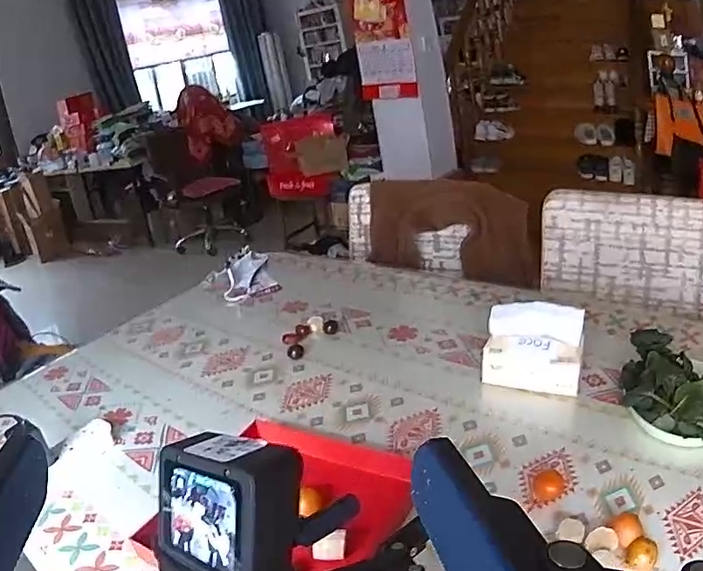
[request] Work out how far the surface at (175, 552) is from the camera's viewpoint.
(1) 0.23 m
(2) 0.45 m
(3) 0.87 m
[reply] 1
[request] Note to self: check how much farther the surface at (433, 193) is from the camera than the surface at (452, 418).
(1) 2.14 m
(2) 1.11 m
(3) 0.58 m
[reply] 3
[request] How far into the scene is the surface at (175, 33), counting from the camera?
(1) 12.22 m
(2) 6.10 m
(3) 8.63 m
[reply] 2
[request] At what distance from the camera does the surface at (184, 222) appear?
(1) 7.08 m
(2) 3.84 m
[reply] 2
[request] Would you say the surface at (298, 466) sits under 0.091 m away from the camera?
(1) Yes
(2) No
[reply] 2
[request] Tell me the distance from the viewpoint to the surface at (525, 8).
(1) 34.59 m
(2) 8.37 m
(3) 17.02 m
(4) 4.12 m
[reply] 4
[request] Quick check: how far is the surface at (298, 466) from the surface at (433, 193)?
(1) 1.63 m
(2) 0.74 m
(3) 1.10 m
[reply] 3
